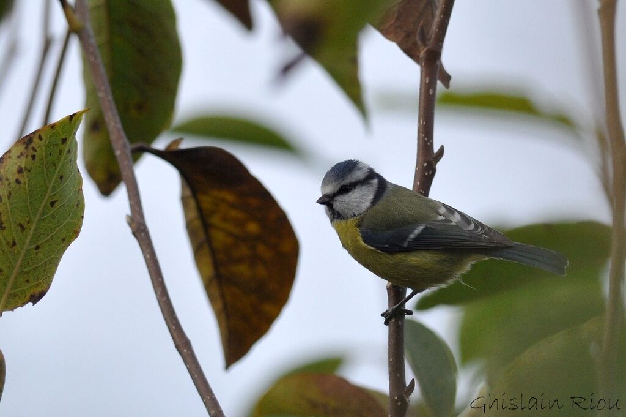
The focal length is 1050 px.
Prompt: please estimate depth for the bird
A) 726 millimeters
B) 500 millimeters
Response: B

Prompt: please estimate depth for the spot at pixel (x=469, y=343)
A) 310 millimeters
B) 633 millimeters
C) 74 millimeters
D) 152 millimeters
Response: A

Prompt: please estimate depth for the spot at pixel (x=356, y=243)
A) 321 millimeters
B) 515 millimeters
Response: B

